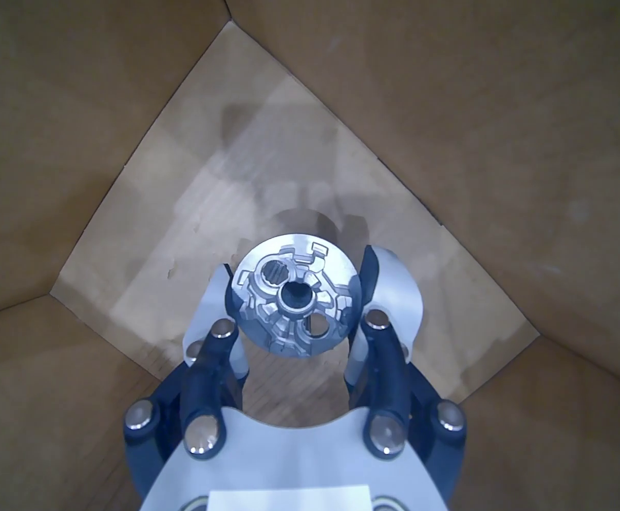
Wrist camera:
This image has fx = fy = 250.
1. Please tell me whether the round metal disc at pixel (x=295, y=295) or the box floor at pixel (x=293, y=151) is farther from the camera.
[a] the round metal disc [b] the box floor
b
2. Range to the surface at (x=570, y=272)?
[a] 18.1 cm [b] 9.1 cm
b
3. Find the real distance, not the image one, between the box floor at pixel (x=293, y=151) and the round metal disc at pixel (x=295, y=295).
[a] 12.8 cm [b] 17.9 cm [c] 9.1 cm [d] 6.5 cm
c
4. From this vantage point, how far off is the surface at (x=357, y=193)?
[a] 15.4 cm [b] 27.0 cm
a
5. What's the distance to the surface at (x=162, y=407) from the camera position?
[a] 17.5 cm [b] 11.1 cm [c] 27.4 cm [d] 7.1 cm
d
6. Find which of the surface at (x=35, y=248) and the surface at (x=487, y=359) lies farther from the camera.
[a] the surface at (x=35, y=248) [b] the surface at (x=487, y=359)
b
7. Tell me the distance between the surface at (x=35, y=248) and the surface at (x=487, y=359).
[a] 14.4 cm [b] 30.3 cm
b
